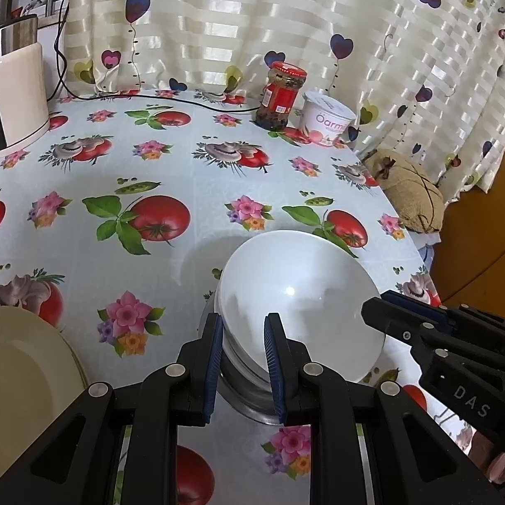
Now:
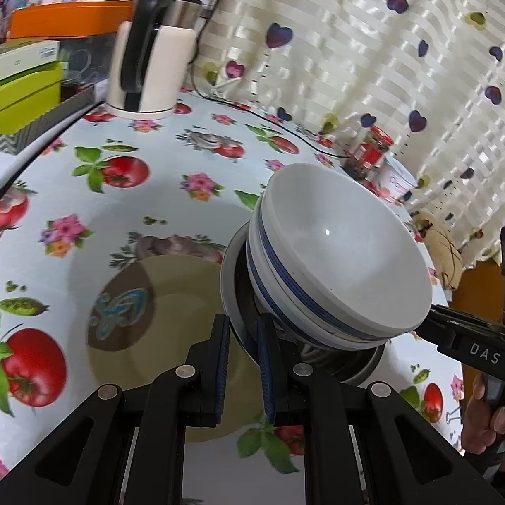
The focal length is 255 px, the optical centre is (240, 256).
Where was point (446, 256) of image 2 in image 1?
[420, 194]
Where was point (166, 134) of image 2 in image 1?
[30, 160]
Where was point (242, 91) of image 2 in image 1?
[123, 77]
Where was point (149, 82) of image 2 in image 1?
[3, 116]
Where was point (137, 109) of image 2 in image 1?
[5, 145]
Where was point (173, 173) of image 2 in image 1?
[24, 204]
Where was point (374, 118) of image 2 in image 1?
[281, 55]
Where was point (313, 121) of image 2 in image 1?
[214, 81]
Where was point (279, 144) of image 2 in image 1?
[164, 120]
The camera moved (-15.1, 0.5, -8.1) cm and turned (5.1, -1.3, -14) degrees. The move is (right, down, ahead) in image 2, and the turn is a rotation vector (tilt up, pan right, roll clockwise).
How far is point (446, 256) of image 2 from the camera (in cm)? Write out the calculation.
Same point in image 1: (420, 194)
Lens distortion: too large to triangulate
Estimated depth: about 62.5 cm
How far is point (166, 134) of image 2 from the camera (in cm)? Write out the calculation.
Same point in image 1: (30, 160)
Lens distortion: too large to triangulate
Estimated depth: about 37.2 cm
